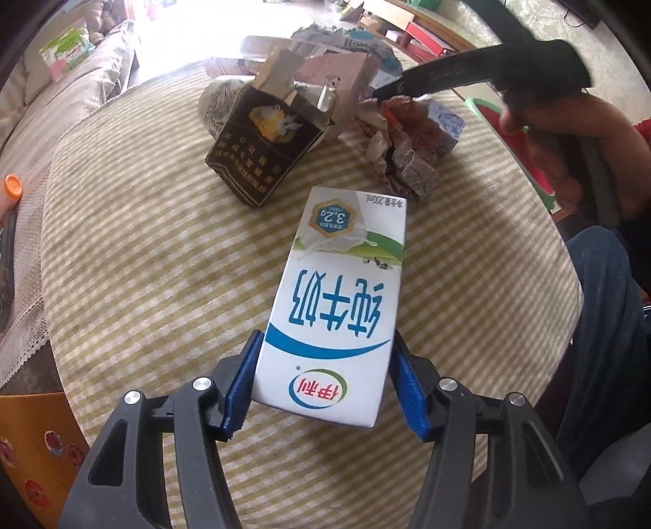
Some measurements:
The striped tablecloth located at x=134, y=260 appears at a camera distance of 14.3cm.
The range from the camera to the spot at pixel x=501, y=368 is 17.3cm.
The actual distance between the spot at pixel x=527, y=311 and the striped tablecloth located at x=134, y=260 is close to 35.7cm.
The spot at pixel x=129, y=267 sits 14.1cm from the camera.
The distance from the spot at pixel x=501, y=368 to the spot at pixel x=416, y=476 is 11.8cm.
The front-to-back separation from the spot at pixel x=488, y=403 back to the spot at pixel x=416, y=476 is 6.8cm.
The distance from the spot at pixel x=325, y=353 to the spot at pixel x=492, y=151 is 35.7cm.
